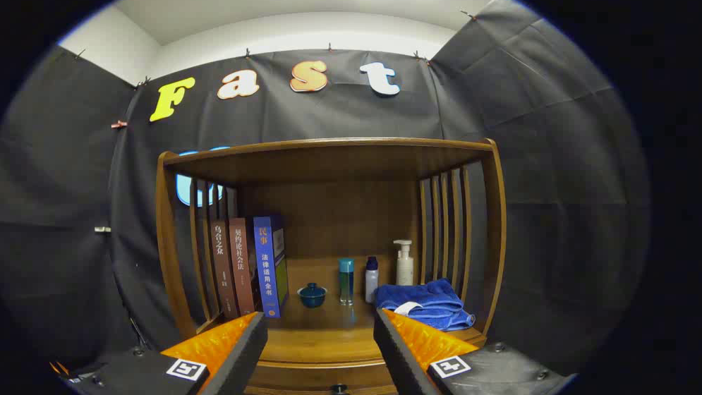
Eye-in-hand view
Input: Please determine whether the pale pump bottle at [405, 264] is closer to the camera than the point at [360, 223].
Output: Yes.
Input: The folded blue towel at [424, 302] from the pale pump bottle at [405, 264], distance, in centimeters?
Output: That's roughly 17.7 cm.
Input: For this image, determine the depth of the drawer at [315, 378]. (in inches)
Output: 10.1 in from the camera.
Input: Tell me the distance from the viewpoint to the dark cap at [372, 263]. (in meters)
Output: About 0.564 m from the camera.
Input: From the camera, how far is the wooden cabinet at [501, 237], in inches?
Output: Approximately 12.3 in.
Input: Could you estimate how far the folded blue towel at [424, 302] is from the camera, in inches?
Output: About 14.7 in from the camera.
